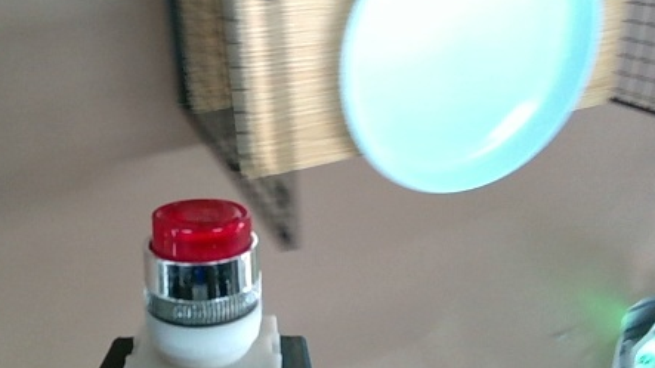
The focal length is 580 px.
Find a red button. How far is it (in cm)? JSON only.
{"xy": [203, 228], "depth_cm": 12.7}
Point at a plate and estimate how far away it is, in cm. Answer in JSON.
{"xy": [472, 36], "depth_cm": 36.4}
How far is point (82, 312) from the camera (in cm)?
54.2
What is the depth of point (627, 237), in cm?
75.8
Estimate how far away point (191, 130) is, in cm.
51.1
